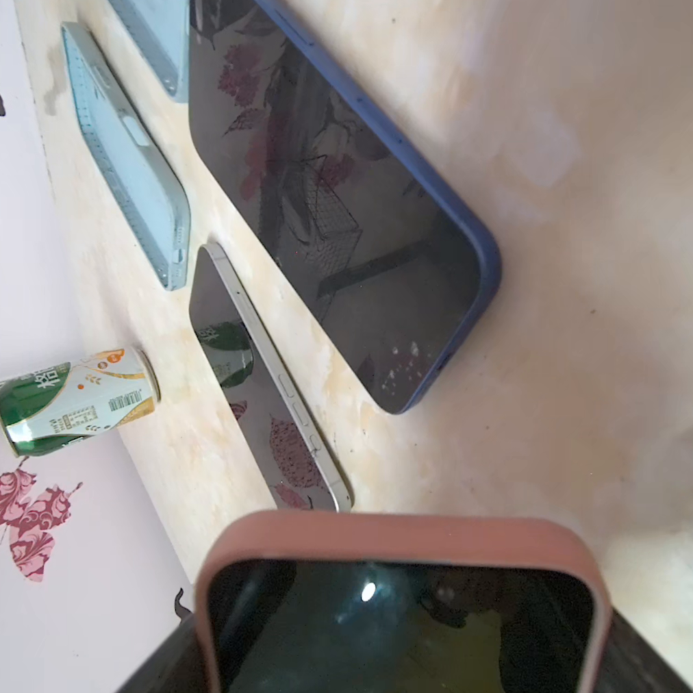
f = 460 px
How far off is the phone near (x=383, y=253) from the fingertips in each gripper direction? In cm, please. Answer in a sentence.
Answer: The arm brings its fingertips to the phone near (x=383, y=253) by translating the gripper 0.6 cm to the left, 5.8 cm up and 6.8 cm forward.
